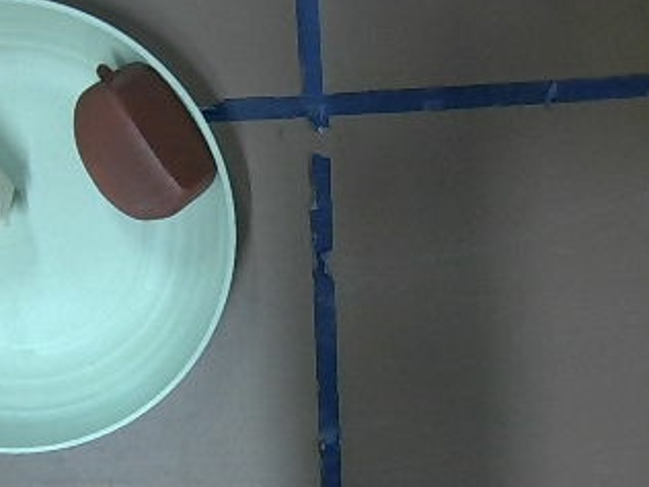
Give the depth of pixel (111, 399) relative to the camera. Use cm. 42.9 centimeters
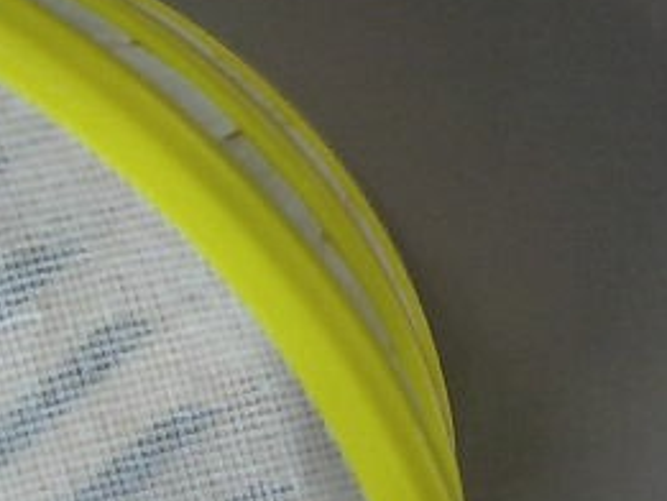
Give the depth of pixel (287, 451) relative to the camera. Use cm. 15.6 centimeters
